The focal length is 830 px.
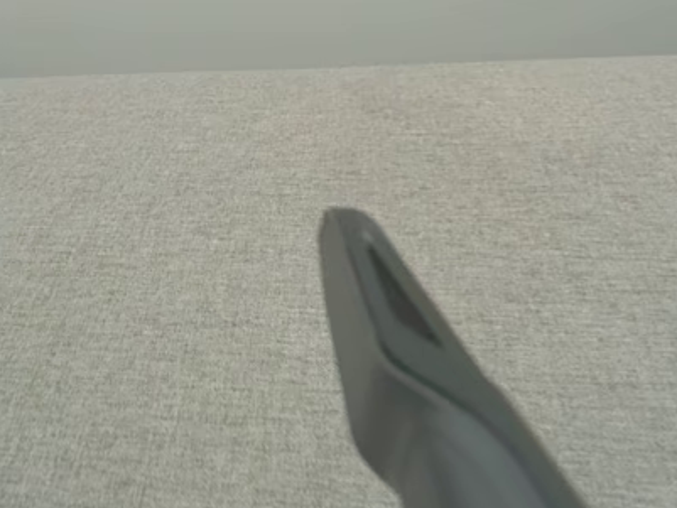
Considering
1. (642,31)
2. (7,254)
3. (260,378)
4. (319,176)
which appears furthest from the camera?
(642,31)

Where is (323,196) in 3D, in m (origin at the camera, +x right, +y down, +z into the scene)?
(-0.005, -0.019, 0.284)

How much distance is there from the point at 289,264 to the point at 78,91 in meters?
0.153

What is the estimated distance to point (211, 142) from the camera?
311 millimetres

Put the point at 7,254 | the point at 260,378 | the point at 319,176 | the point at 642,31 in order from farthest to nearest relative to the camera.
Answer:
the point at 642,31 > the point at 319,176 > the point at 7,254 > the point at 260,378

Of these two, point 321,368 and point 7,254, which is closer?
point 321,368

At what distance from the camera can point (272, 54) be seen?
1.857 ft

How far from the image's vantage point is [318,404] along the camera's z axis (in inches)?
8.57

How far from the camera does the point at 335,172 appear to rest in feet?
0.973

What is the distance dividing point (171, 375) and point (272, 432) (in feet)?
0.104

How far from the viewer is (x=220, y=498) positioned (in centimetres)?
19.6

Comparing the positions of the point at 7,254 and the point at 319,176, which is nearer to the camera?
the point at 7,254

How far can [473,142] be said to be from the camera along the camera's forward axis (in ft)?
1.026

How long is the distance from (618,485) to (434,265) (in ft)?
0.249

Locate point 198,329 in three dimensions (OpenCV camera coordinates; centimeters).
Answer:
(-3.9, 2.2, 23.5)

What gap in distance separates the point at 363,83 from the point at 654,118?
104 millimetres

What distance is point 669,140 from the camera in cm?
31.6

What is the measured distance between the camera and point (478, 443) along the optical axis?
0.266 ft

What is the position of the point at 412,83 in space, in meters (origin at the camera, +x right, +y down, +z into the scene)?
(0.029, -0.069, 0.347)

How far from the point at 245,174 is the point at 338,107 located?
59mm

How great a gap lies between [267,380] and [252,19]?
1.248ft

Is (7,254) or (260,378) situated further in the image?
(7,254)

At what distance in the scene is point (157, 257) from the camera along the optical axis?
0.259m
